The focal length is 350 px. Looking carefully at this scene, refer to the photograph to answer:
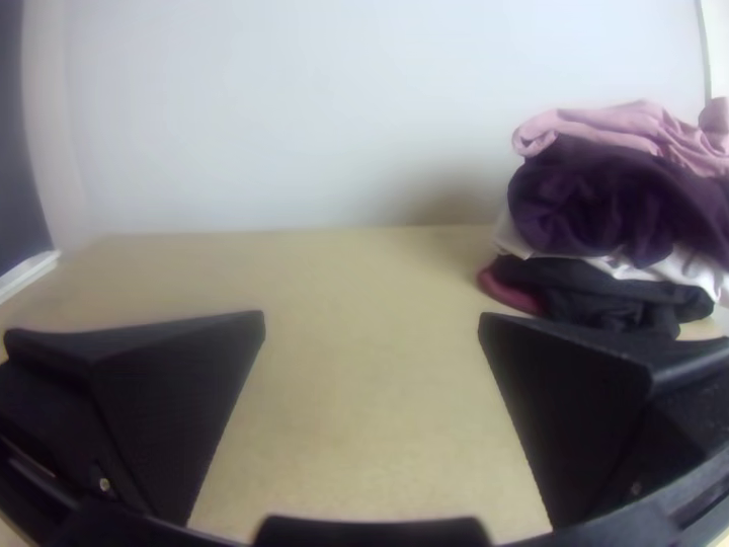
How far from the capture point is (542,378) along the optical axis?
72 mm

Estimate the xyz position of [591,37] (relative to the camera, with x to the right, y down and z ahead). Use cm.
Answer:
(42.2, -41.9, 42.6)

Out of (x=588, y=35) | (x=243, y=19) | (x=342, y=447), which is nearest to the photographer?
(x=342, y=447)

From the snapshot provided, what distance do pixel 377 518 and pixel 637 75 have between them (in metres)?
0.77

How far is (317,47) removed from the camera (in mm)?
564

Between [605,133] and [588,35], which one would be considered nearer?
[605,133]

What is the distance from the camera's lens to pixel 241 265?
52.0cm

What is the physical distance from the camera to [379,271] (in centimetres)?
44.8

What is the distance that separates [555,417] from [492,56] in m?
0.63

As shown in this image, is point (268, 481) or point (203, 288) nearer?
point (268, 481)

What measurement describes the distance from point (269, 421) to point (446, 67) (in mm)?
604

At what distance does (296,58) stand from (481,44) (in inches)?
14.17

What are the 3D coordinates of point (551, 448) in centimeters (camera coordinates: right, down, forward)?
(4.3, 4.3, 6.6)

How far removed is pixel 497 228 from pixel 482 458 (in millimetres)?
241

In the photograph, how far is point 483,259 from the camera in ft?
1.43

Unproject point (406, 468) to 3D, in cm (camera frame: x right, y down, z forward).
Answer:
(2.6, 12.7, 19.9)

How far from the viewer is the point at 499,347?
0.09 m

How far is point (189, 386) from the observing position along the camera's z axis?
0.07 m

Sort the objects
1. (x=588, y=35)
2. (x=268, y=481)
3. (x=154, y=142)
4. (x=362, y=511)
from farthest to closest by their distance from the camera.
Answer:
1. (x=154, y=142)
2. (x=588, y=35)
3. (x=268, y=481)
4. (x=362, y=511)

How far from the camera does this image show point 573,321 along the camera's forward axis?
26.8 cm

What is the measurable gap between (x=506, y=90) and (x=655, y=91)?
13.11 inches

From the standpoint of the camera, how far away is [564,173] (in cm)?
25.7

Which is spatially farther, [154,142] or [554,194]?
[154,142]
